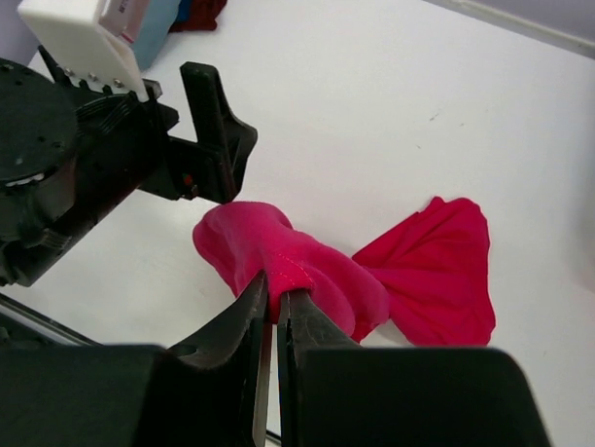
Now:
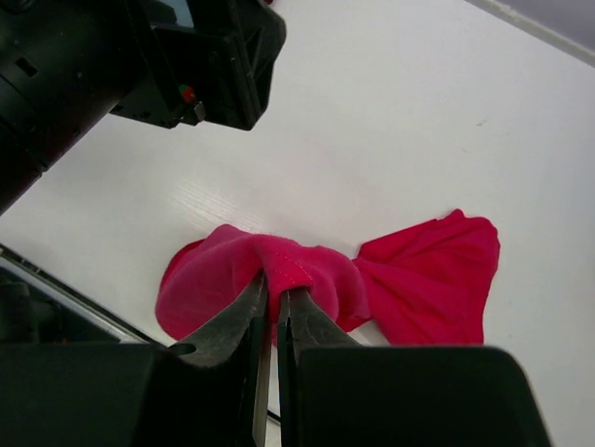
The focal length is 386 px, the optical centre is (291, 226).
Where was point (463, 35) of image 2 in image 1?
[408, 30]
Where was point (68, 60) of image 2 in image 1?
moved
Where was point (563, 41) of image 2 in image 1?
[512, 21]
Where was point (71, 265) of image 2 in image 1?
[54, 301]
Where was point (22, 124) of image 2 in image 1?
moved
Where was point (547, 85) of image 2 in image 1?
[499, 69]
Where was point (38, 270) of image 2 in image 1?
[25, 309]
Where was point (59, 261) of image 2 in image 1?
[43, 299]
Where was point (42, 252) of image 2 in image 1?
[27, 292]
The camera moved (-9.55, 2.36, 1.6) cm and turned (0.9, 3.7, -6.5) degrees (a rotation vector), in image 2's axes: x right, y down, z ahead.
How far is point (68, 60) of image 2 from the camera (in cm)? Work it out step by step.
Same point in image 1: it moved, so can't triangulate
Depth by eye ~ 13.8 cm
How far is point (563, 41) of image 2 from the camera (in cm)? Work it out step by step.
Same point in image 1: (512, 21)
Lens distortion: small
With the camera's turn undone = (512, 21) rotated by (-0.9, -3.7, 6.5) degrees = (499, 59)
Shift in x = 499 - 563 = -64 px
Pixels from centre = 499 - 291 = 208 px
Depth = (focal length * move right - pixels from centre * move ahead) / shift = (386 * (-9.55) - 208 * 1.6) / (-64) = (-3686.3 - 332.8) / (-64) = -4019.1 / (-64) = 62.8 cm
